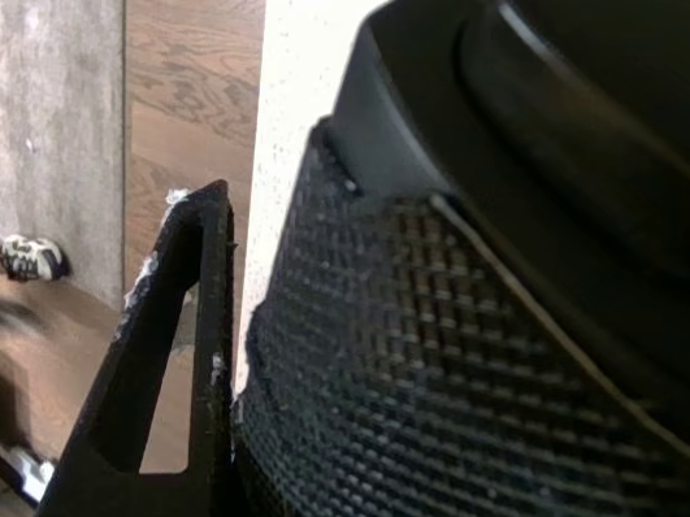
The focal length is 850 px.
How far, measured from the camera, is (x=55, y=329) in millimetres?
2268

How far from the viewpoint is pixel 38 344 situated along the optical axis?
7.677 feet

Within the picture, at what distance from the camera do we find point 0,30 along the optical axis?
2.04 metres

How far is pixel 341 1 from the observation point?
18.11 inches

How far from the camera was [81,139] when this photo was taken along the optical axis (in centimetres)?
197.4

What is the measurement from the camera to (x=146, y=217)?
6.233ft

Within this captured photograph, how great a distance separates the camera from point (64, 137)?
201.2 cm

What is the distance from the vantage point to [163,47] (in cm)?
173.4
